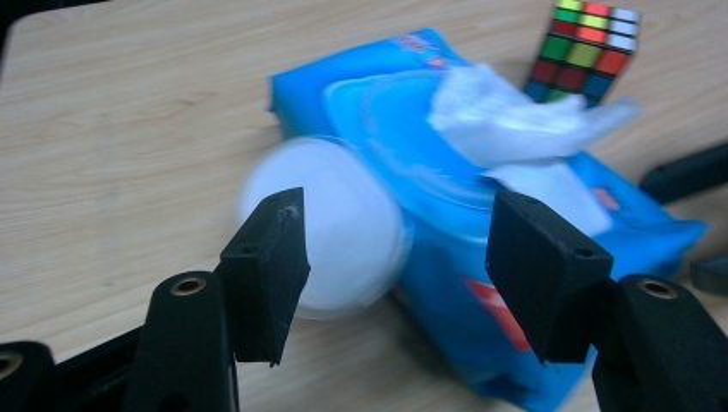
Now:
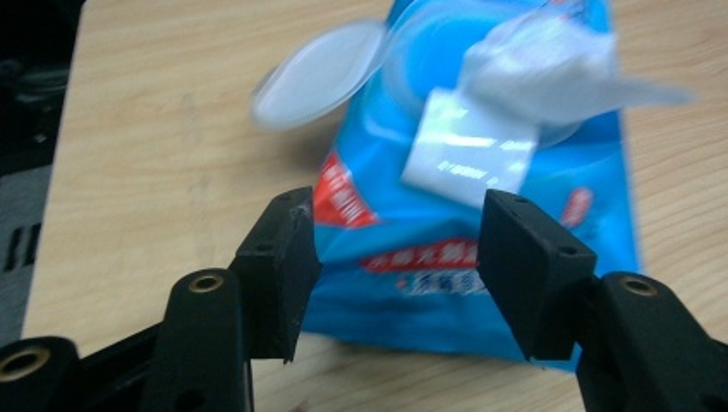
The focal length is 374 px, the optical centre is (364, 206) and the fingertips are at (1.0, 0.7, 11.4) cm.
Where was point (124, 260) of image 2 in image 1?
[35, 263]
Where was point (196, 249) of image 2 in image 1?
[102, 251]
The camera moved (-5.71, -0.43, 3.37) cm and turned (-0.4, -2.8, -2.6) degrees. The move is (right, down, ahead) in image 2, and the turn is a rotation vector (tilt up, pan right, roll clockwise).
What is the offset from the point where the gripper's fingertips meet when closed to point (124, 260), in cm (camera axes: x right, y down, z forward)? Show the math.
Same point in image 1: (35, 263)
Lens distortion: small
With the camera's turn undone = (35, 263) rotated by (0.4, 2.8, 2.6) degrees = (64, 244)
Disparity in x = 64 - 124 = -60 px
Pixels from centre = 64 - 364 = -300 px
Depth = (focal length * move right - pixels from centre * move ahead) / disparity = (374 * (-5.71) - (-300) * 3.37) / (-60) = (-2135.54 - (-1011)) / (-60) = -1124.54 / (-60) = 18.7 cm
Right of the camera = (x - centre x) * depth / focal length = (124 - 364) * 18.7 / 374 = -12.0 cm
Down from the camera = (y - centre y) * depth / focal length = (260 - 206) * 18.7 / 374 = 2.7 cm
From the fingertips = (right, down, depth) - fingertips = (-12.0, 2.7, 18.7) - (1.0, 0.7, 11.4) = (-13.0, 2.0, 7.3) cm
If I closed now, would that point be between the fingertips? no
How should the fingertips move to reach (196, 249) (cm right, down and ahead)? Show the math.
Same point in image 1: (102, 251)
Lens distortion: small
With the camera's turn undone = (102, 251) rotated by (0.4, 2.8, 2.6) degrees = (127, 236)
Disparity in x = 127 - 196 = -69 px
Pixels from centre = 127 - 364 = -237 px
Depth = (focal length * move right - pixels from centre * move ahead) / disparity = (374 * (-5.71) - (-237) * 3.37) / (-69) = (-2135.54 - (-798.69)) / (-69) = -1336.85 / (-69) = 19.4 cm
Right of the camera = (x - centre x) * depth / focal length = (196 - 364) * 19.4 / 374 = -8.7 cm
Down from the camera = (y - centre y) * depth / focal length = (249 - 206) * 19.4 / 374 = 2.2 cm
From the fingertips = (right, down, depth) - fingertips = (-8.7, 2.2, 19.4) - (1.0, 0.7, 11.4) = (-9.7, 1.5, 8.0) cm
If I closed now, would that point be between the fingertips? no
